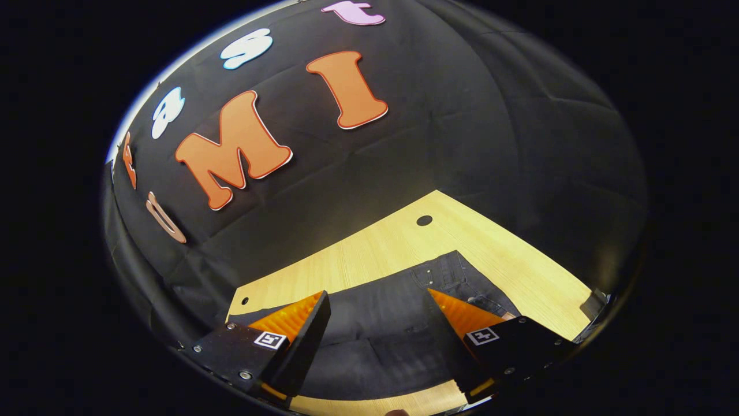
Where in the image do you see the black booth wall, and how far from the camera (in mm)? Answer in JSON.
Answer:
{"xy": [461, 127], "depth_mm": 564}

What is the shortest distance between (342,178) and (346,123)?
19.5 centimetres

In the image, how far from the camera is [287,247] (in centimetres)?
63.1

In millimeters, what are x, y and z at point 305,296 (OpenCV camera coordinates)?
(-200, 294, 496)

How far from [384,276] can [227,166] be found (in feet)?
1.865

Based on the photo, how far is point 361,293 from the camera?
0.423 metres

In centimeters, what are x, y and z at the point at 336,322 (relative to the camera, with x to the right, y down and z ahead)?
(-7.8, 28.7, 35.6)

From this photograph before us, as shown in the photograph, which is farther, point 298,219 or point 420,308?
point 298,219

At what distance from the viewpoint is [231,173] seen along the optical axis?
41.6cm

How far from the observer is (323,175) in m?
0.533

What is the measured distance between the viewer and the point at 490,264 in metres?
0.335

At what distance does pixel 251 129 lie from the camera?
0.378m

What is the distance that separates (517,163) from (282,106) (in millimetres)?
834

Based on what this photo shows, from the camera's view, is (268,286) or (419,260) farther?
(268,286)

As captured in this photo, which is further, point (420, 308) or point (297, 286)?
point (297, 286)

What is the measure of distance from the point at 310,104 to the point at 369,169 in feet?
0.967

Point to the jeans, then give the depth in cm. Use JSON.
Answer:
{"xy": [381, 312], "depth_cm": 34.4}

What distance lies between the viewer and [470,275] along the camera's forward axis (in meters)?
0.332

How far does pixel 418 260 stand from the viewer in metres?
0.456
